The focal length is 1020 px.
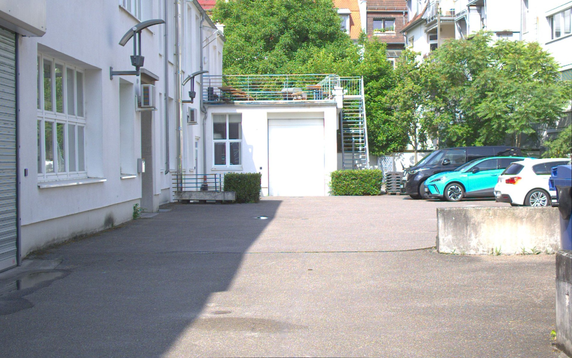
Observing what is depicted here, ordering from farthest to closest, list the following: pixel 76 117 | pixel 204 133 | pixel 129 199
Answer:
pixel 204 133 → pixel 129 199 → pixel 76 117

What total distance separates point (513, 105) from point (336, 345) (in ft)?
142

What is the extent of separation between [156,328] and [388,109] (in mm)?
46057

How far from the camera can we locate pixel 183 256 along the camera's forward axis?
49.2 ft

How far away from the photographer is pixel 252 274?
42.5 feet

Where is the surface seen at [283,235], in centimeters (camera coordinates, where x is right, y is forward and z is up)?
(-1, 1888, -110)

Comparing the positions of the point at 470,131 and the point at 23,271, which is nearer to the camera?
the point at 23,271

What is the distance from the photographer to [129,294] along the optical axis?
453 inches

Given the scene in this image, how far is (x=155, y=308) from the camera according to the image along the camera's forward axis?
34.4ft

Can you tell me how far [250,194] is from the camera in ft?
112

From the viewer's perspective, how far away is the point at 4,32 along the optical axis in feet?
44.0

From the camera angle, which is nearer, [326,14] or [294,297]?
[294,297]

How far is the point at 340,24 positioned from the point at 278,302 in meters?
66.4

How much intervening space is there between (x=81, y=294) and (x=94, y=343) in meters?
3.10

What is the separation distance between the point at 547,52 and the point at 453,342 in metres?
43.1

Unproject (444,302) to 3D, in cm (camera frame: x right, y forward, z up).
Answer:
(164, 1046, -129)

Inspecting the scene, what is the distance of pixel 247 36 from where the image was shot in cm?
7173

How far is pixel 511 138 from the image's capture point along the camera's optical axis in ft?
182

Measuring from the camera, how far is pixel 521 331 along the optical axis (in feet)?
27.7

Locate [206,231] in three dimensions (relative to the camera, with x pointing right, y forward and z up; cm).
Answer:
(-150, 1971, -108)

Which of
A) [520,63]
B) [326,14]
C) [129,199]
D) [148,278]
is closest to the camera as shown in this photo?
[148,278]

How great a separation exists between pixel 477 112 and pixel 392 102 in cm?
629
